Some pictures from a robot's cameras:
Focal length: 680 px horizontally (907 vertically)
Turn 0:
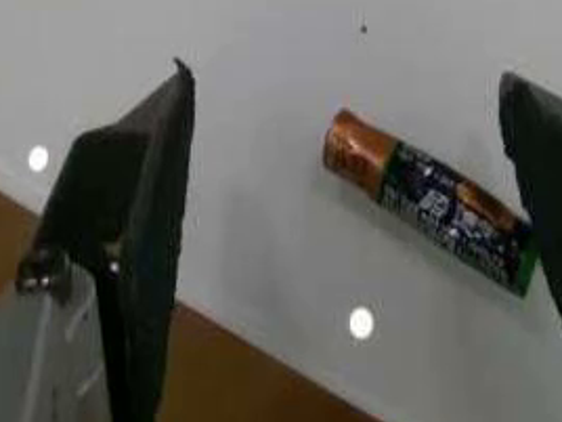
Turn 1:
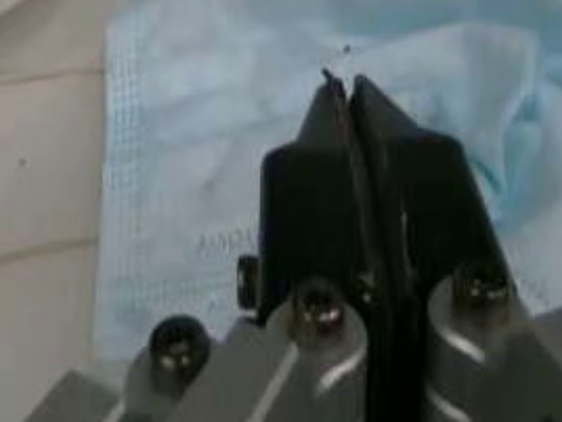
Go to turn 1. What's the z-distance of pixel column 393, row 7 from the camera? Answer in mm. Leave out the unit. 170
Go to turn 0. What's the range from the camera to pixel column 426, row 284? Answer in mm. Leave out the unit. 127
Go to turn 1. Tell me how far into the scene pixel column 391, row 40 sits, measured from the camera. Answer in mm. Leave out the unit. 169
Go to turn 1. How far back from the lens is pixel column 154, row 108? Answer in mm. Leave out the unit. 169
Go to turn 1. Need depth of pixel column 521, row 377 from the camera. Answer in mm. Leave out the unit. 83
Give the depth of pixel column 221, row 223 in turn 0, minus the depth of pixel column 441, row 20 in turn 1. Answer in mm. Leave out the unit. -30
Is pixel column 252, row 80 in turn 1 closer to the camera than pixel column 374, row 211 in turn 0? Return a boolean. false
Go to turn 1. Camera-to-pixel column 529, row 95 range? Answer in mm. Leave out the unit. 154
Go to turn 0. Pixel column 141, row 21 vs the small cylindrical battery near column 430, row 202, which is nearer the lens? small cylindrical battery near column 430, row 202
